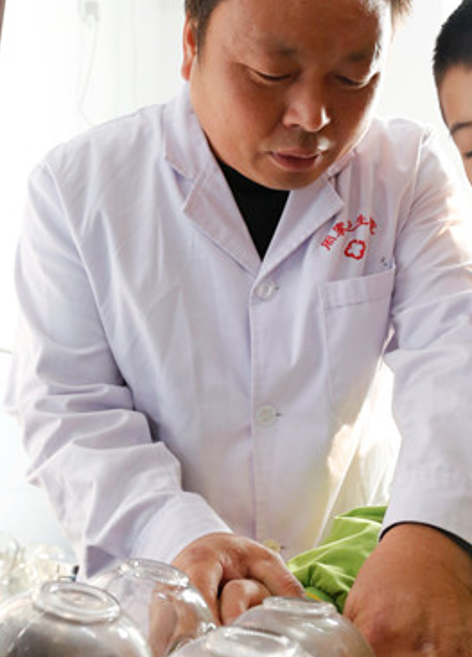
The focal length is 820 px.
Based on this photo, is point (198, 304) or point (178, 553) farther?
point (198, 304)

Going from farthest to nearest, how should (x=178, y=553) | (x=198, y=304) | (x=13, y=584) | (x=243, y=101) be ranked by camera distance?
(x=13, y=584)
(x=198, y=304)
(x=243, y=101)
(x=178, y=553)

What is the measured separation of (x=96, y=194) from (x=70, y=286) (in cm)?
13

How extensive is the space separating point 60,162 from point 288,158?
0.37 metres

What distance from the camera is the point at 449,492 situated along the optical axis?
2.43 ft

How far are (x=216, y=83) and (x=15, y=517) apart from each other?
1208 millimetres

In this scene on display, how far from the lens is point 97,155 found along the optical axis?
1180 millimetres

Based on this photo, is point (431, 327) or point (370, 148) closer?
point (431, 327)

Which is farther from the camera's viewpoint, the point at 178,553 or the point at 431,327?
the point at 431,327

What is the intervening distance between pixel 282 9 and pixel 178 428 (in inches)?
21.5

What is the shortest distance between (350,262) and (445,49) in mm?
302

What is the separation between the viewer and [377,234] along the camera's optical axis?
1145 mm

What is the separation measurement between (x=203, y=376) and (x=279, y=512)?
0.22 m

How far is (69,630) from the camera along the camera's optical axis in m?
0.39

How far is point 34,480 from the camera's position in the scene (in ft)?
3.52

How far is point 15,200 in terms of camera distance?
1.92 metres

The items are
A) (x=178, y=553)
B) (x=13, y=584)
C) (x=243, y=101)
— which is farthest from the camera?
(x=13, y=584)

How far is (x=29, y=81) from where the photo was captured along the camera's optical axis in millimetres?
1993

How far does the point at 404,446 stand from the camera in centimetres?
86

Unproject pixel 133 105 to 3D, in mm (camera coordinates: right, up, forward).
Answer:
(-329, 721, 2630)

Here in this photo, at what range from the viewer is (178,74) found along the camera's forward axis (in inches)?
111

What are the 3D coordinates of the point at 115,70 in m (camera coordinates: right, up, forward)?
(-0.37, 0.79, 2.50)

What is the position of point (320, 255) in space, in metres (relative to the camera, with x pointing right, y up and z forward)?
(0.12, 0.10, 1.12)
